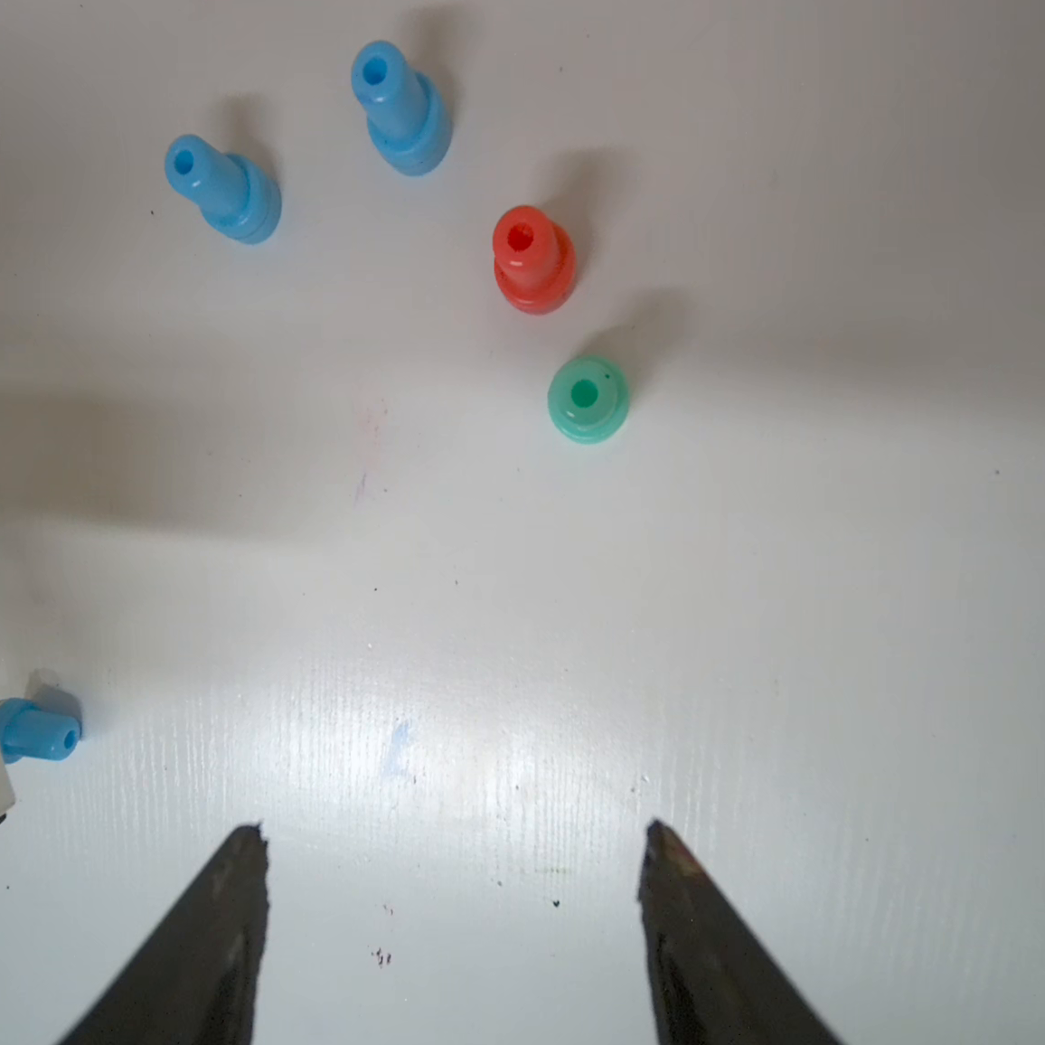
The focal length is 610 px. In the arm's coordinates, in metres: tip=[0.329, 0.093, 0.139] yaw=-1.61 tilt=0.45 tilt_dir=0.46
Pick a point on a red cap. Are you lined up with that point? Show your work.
Red cap: at (531, 246)
Going straight down, the gripper lands at: (536, 645)
Gap right in the image ≈ 0.000 m
Gap up in the image ≈ 0.118 m
Image right, in the arm's axes = (cos(yaw), sin(yaw)) = (cos(-1.61), sin(-1.61)) = (-0.039, -0.999)
Image up, in the arm's axes = (-sin(yaw), cos(yaw)) = (0.999, -0.039)
Move = gap right × image right + gap up × image up = 0.000 × (-0.039, -0.999) + 0.118 × (0.999, -0.039) = (0.118, -0.005) m
New position = tip + move = (0.329, 0.093) + (0.118, -0.005) = (0.447, 0.088) m
Distance to move = √(0.118² + (-0.005)²) = 0.118 m
Lined up (within 0.02 m)? 0.118 ≥ 0.02, so no
